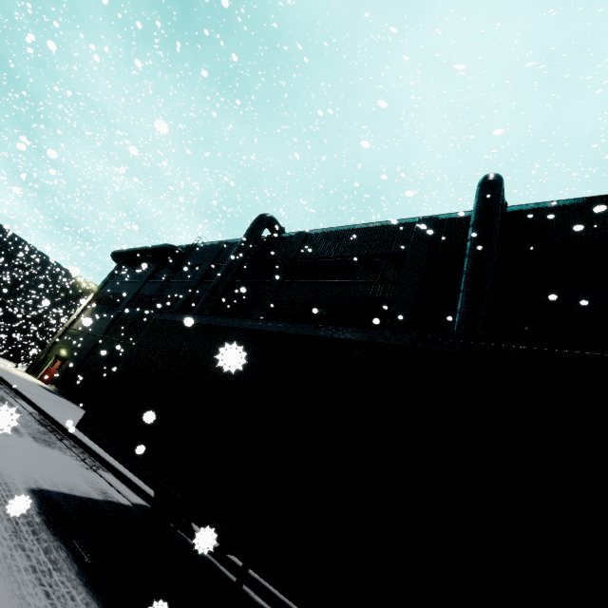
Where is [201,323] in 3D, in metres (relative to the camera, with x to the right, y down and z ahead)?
(-2.05, 0.39, 6.11)

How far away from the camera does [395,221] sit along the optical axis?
8.62 m

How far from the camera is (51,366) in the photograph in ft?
86.9

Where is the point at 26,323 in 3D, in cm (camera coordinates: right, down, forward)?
(-4273, 299, 4675)

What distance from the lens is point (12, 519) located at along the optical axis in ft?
14.5

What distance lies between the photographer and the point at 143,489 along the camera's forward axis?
7883 mm

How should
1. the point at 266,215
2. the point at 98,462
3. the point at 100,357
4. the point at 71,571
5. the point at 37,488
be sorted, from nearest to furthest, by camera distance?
the point at 71,571 → the point at 37,488 → the point at 98,462 → the point at 266,215 → the point at 100,357

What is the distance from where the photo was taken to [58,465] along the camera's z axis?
764 centimetres

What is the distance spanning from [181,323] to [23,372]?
29904mm

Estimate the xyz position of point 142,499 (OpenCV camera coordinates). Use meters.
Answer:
(-4.12, 4.97, 7.73)

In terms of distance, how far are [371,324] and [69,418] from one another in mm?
14189

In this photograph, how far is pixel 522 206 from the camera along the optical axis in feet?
43.5

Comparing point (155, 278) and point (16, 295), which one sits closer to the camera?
point (155, 278)

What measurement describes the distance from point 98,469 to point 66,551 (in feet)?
17.0

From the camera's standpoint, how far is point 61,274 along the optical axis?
50031 mm

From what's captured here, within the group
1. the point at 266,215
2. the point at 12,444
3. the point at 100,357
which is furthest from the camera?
the point at 100,357

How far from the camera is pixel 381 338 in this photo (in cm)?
382

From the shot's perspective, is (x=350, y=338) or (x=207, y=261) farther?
(x=207, y=261)

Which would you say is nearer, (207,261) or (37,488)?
(37,488)

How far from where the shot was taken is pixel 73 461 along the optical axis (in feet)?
28.3

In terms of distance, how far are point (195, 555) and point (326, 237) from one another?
53.4ft

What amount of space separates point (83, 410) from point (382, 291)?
19.3 m

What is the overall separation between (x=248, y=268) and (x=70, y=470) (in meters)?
15.2
